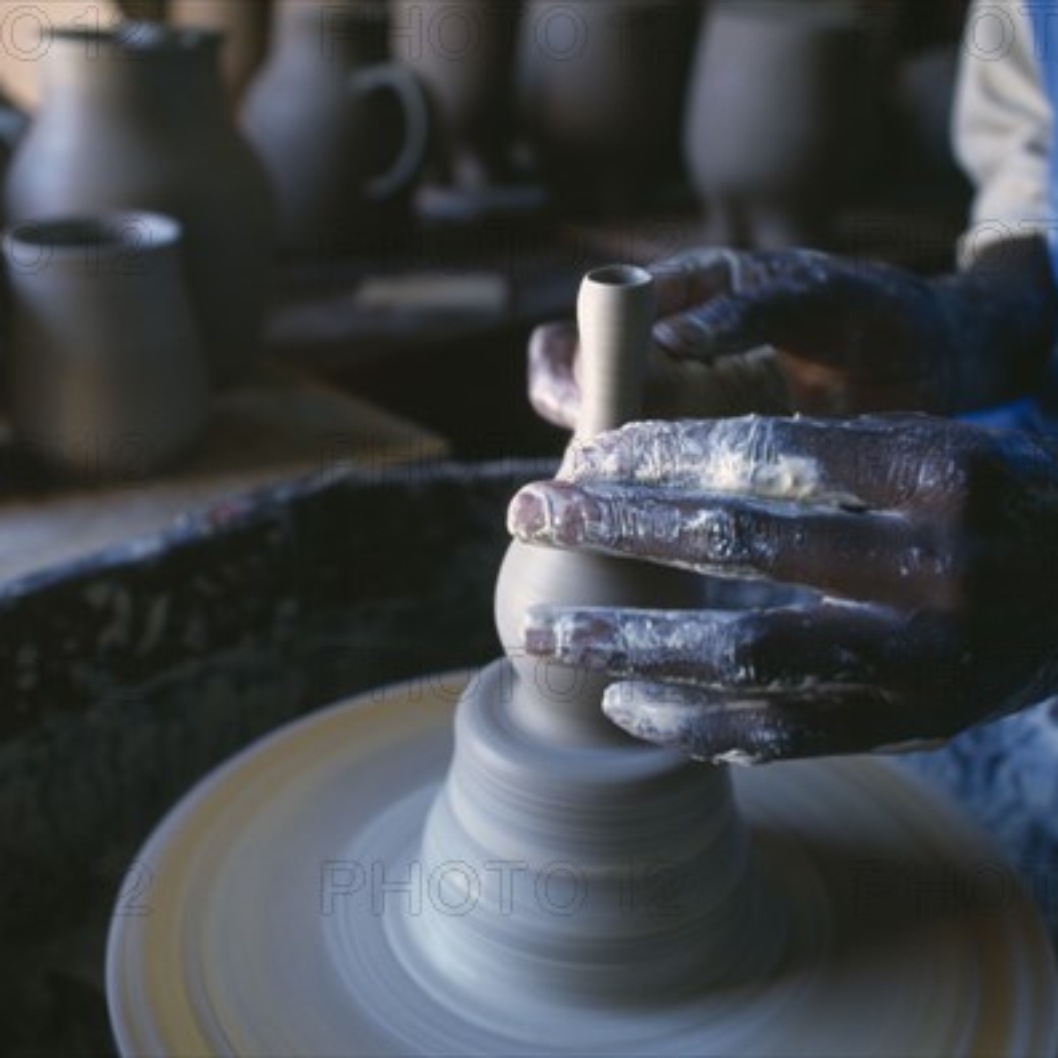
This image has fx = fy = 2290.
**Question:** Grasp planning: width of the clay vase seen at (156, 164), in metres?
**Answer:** 0.132 m

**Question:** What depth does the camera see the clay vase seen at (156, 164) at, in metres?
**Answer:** 1.228 m

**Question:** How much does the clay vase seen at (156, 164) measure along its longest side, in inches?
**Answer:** 7.9 in

